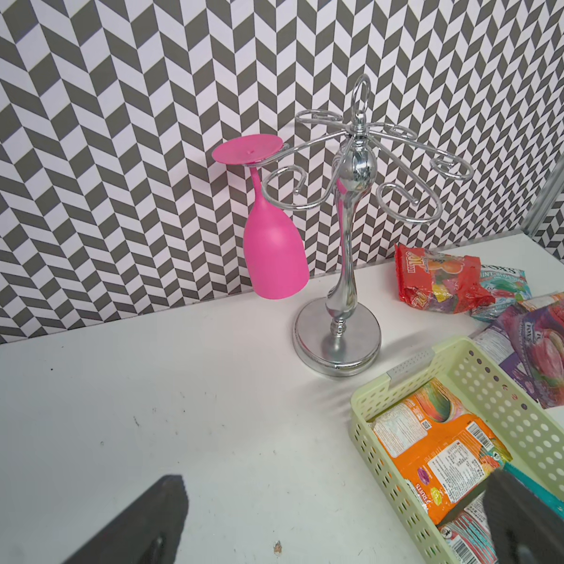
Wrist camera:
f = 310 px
- Estimate the camera's range to the basket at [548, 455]. (Unit: millimeters) Format: JSON
- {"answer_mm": 384}
- Which direction and how far sideways to align the fingertips with the orange candy bag at [445, 451]? (Unit: millimeters) Format: JSON Positive means left.
- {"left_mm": -164}
- Is the orange candy bag at [445, 451] still farther away than 100 mm along the line the tool tip is pointing? Format: JSON
- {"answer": true}
- Which way should the end effector shift to line up with the basket, left or right? Format: JSON
- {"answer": "right"}
